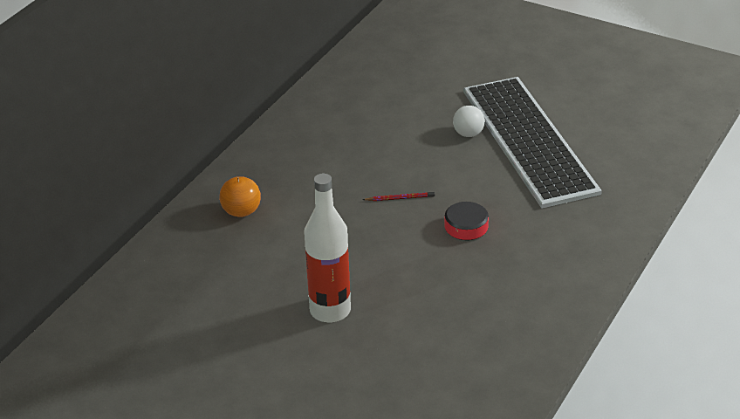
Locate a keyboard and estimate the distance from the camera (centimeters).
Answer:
(531, 143), 294.5 centimeters

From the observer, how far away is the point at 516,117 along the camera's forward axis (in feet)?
9.921

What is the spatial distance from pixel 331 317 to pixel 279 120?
64.9 cm

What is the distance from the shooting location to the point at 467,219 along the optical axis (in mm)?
2729

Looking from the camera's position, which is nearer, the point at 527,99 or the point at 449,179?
the point at 449,179

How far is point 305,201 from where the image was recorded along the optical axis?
284.1cm

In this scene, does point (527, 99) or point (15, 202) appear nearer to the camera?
point (15, 202)

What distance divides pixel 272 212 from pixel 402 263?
0.991ft

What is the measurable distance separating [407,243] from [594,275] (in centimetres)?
36.5

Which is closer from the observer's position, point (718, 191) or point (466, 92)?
point (466, 92)

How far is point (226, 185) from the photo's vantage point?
109.26 inches

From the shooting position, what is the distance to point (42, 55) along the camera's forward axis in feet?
8.031

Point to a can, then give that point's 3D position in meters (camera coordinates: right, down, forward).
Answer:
(466, 221), at (0.186, 0.023, 2.725)

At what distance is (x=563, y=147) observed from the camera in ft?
9.614

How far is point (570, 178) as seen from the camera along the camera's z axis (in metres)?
2.853

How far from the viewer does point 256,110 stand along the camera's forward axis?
3174mm

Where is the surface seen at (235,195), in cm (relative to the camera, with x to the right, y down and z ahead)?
(-26.3, -2.6, 275.8)

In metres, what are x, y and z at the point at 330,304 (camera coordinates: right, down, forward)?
(-0.071, 0.170, 2.537)

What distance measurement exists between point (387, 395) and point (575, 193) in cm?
65.1
